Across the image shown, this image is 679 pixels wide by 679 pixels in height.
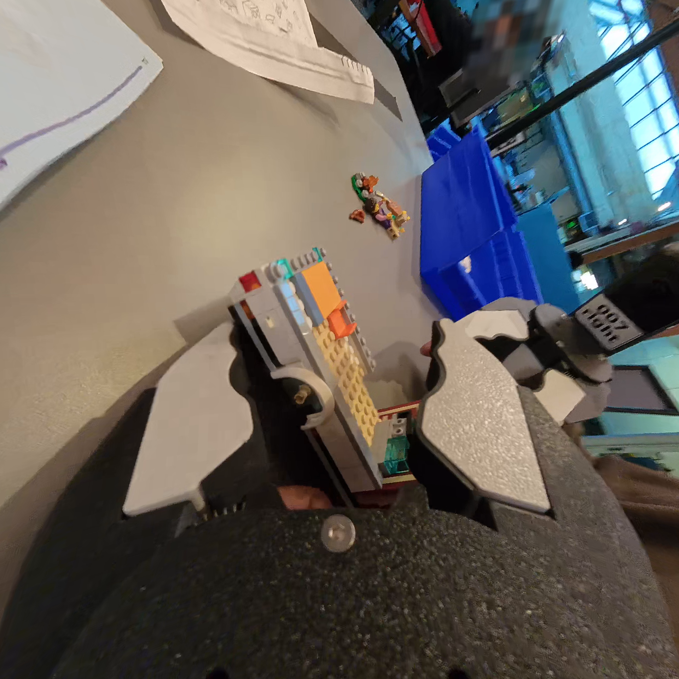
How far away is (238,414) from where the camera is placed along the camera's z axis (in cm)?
7.7

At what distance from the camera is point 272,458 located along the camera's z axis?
0.473 feet

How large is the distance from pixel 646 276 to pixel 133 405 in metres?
0.289

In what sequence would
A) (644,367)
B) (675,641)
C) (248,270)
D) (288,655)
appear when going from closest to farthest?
(288,655), (248,270), (675,641), (644,367)

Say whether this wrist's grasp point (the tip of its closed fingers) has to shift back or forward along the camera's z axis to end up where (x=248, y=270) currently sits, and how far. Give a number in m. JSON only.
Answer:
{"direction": "forward", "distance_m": 0.021}

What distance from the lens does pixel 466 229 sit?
1.114 ft

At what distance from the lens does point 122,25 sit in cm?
14.4

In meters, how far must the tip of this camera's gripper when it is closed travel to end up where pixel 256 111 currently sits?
0.180

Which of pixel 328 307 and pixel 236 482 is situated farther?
pixel 328 307

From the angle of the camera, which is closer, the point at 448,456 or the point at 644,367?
the point at 448,456

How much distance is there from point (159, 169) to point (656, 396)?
1308mm

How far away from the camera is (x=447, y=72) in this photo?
1625 mm

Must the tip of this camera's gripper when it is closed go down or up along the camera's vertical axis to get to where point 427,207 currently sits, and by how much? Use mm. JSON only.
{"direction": "up", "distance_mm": 192}

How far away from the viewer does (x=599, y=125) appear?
15.639ft

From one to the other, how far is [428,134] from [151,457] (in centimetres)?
239.7

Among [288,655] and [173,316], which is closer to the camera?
[288,655]

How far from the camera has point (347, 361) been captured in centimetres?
14.4

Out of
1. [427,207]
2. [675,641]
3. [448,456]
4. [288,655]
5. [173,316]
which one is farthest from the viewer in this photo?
[427,207]

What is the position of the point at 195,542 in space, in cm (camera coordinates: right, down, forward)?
(-2.5, 3.5, 4.9)

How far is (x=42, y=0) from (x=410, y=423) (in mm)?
248

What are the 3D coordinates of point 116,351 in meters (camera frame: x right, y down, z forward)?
(-0.085, 0.005, 0.108)

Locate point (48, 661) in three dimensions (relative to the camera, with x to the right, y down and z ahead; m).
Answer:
(-0.041, 0.045, 0.040)

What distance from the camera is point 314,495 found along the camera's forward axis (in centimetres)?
13.9

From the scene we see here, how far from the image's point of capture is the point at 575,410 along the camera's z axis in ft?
0.613

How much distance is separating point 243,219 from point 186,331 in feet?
0.270

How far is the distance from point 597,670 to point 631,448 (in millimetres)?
3417

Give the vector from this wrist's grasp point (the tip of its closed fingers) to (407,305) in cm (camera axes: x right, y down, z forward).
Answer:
(7.6, -2.8, 17.1)
